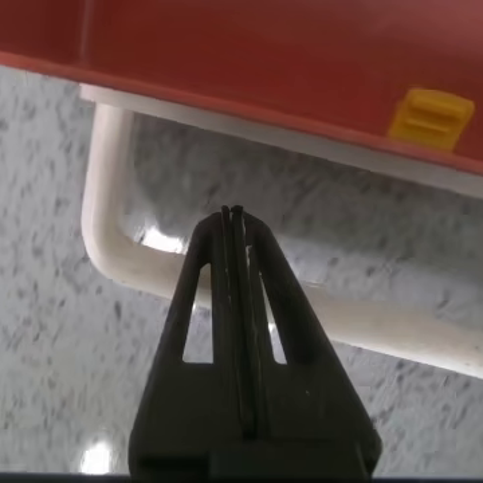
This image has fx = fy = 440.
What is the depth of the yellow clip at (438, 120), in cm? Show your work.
Actual size: about 1.9 cm
Opposite edges: (396, 109), (464, 127)
Size in the image = sqrt((464 - 396)^2 + (127 - 109)^2) = 70 px
Distance from the camera = focal length * actual size / size in the image = 440 * 1.9 / 70 = 11.9 cm
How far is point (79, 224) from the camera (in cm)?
16.2
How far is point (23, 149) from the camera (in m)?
0.15
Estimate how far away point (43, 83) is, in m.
0.15
